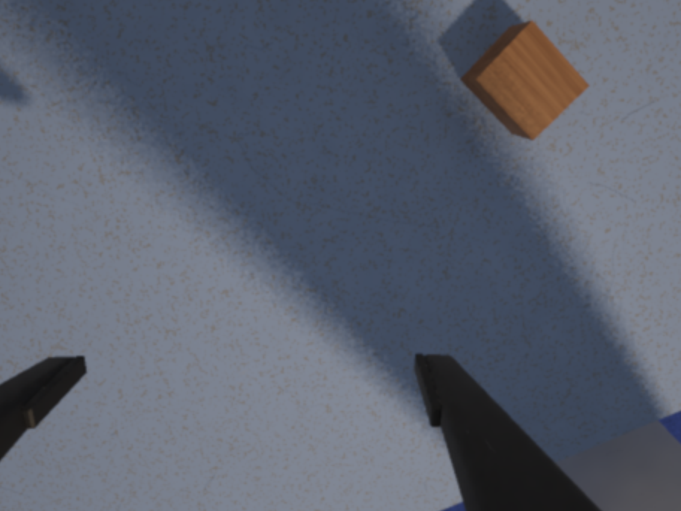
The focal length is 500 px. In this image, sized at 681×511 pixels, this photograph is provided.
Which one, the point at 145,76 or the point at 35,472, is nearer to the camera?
the point at 145,76

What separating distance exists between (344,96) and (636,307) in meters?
0.144

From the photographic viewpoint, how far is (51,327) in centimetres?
20.4

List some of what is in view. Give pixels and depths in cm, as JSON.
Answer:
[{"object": "block", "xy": [524, 81], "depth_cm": 15.7}]

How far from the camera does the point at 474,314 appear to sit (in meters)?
0.206

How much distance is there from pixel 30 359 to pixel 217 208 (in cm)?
10.5

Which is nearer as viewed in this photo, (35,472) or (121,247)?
(121,247)

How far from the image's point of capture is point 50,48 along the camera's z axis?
0.169 m

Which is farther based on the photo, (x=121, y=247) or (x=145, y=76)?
(x=121, y=247)

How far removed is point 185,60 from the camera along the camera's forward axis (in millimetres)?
172

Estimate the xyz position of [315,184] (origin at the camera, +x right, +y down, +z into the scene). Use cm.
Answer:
(-0.9, -2.6, 18.7)

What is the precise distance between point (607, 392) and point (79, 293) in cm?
22.4

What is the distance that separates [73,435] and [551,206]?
0.730 ft

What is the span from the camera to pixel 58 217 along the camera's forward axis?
7.44 inches

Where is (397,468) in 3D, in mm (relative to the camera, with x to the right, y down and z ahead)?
(26, 97, 231)

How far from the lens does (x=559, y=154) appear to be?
185 mm

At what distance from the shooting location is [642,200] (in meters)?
0.191

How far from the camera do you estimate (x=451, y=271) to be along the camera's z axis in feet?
0.654
